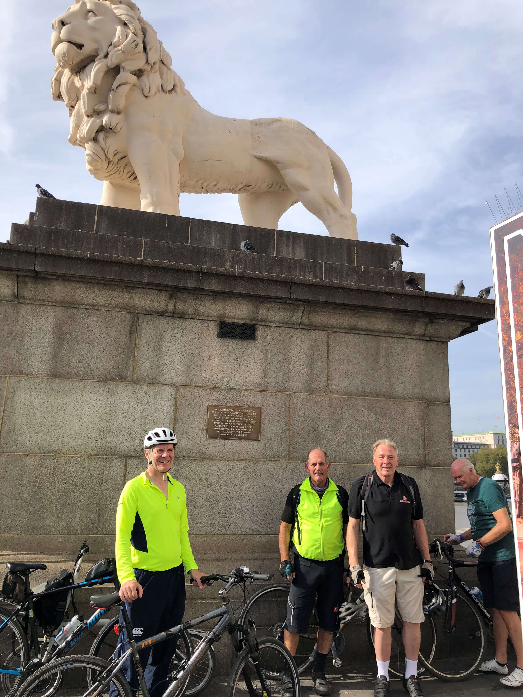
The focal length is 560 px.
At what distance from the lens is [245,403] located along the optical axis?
618cm

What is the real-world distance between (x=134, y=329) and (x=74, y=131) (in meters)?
2.91

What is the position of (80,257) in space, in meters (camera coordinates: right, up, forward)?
(-1.82, 0.92, 5.65)

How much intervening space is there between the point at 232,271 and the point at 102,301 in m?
1.41

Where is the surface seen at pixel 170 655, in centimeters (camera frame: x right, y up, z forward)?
(-65, -221, 404)

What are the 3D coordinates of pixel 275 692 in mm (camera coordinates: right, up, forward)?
(107, -2605, 4258)

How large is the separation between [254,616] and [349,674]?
109 centimetres

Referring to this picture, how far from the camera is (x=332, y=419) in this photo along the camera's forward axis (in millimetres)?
6418

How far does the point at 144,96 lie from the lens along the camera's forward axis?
22.8 ft

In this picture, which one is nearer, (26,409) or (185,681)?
(185,681)

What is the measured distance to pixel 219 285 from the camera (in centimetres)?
605

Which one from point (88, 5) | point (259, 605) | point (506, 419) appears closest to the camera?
point (506, 419)

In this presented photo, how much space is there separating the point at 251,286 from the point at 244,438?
1.66 meters

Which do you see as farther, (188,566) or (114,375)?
(114,375)

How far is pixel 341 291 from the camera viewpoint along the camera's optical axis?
251 inches

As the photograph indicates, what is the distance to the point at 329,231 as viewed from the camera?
765 centimetres

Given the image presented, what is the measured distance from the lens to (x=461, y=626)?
19.8 feet

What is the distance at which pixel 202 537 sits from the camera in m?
5.77

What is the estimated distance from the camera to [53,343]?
19.1ft

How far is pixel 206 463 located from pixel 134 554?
6.61 feet

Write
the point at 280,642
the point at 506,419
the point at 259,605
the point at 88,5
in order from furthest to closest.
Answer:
1. the point at 88,5
2. the point at 259,605
3. the point at 280,642
4. the point at 506,419

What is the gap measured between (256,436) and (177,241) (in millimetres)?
2420

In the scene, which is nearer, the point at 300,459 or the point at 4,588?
the point at 4,588
